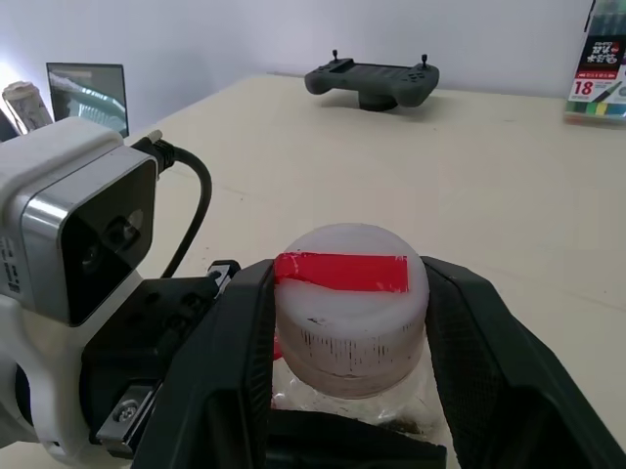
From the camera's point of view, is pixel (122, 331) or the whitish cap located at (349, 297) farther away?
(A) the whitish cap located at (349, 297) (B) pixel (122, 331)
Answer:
(B)
